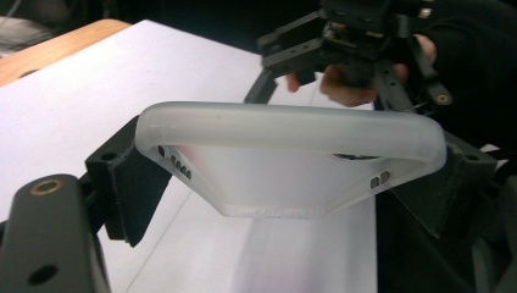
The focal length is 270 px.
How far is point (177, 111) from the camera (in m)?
0.064
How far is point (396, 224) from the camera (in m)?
0.303
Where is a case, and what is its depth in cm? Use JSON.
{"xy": [274, 161], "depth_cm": 9.2}
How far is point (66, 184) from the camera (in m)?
0.066
